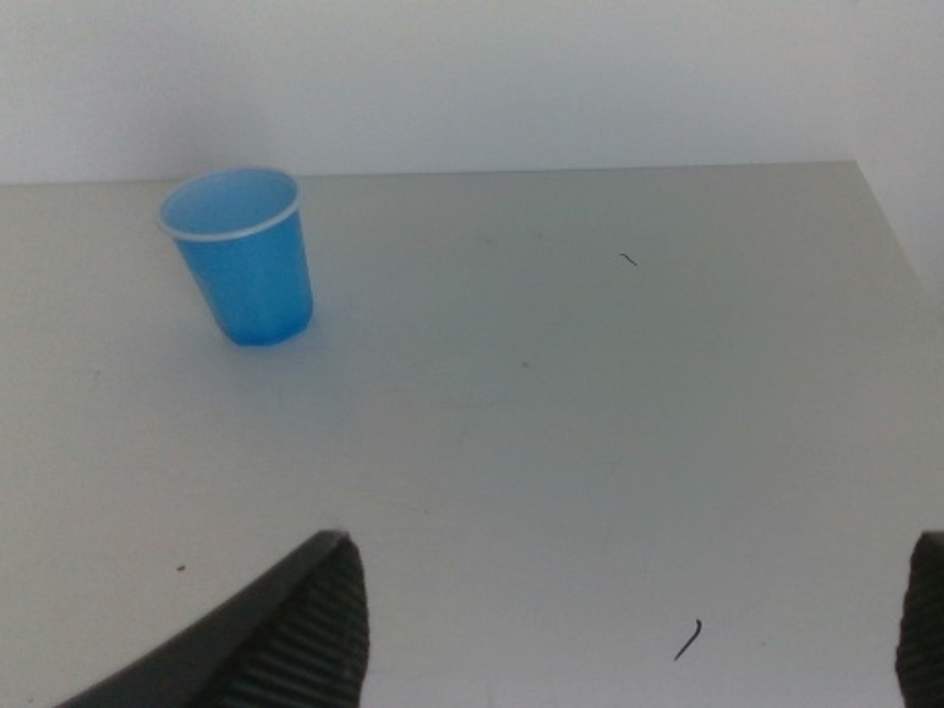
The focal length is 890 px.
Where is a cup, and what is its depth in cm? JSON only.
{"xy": [242, 256], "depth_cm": 44.6}
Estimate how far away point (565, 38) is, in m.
0.588
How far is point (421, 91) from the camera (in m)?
0.608
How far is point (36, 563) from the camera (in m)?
0.374
